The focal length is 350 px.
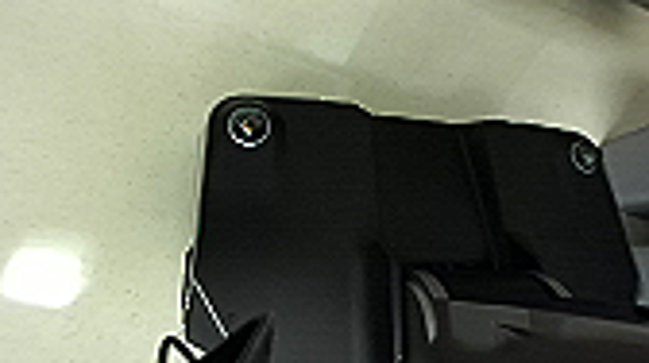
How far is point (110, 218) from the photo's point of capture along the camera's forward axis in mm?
666

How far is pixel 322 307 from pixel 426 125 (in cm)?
33.8

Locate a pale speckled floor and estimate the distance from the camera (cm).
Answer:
[94,144], 68.7 cm

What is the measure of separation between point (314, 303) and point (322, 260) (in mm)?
50

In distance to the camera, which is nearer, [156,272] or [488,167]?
[488,167]

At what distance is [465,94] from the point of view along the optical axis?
91.4 centimetres

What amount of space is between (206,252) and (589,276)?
0.54 metres

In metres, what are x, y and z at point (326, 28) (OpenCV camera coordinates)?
(0.005, -0.376, 0.863)

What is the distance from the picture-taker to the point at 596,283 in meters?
0.51

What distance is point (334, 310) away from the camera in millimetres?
406

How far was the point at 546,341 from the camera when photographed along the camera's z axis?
30.0 centimetres

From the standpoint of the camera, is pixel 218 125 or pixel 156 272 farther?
pixel 156 272

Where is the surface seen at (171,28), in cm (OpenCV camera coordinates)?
(-33.2, -33.3, 76.5)

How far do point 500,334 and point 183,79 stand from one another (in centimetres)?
72.4

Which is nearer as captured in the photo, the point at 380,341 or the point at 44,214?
the point at 380,341

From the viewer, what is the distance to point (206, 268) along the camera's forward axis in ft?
1.33

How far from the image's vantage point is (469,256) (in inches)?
19.51

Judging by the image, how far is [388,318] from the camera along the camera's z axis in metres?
0.41
